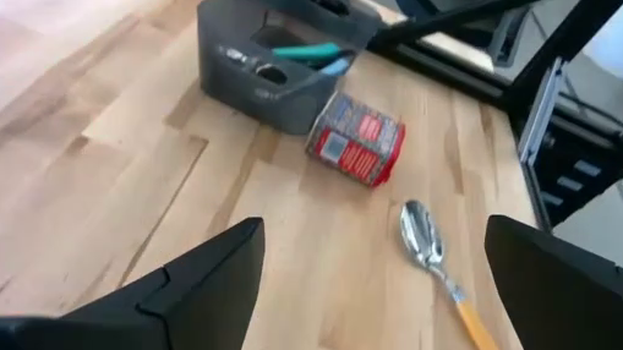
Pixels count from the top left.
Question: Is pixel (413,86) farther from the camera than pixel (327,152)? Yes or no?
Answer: Yes

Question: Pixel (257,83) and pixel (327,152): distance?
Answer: 8.8 centimetres

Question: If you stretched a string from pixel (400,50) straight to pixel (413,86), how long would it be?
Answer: 5.9 centimetres

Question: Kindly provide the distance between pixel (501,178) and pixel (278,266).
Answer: 31.8 centimetres

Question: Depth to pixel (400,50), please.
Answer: 56.1 centimetres

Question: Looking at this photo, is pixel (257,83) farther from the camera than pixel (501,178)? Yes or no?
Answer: No

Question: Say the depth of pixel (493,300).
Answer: 34.4 centimetres

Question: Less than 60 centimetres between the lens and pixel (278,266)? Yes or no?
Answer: Yes

